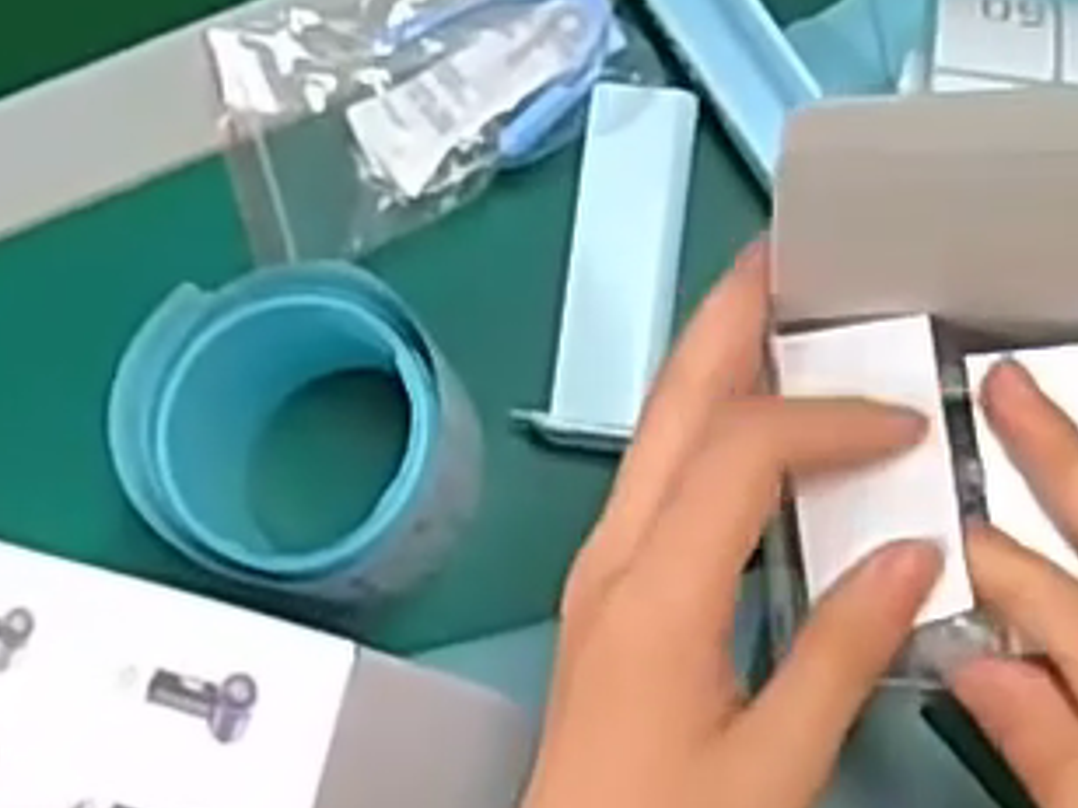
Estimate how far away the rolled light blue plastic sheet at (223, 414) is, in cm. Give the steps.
Edges: (107, 434), (482, 434)
Real span ≈ 9.8 cm
Span in pixels = 482 - 107 = 375 px
Focal length ≈ 1950 px
Distance = focal length · real span / span in pixels = 1950 · 9.8 / 375 = 51.0 cm
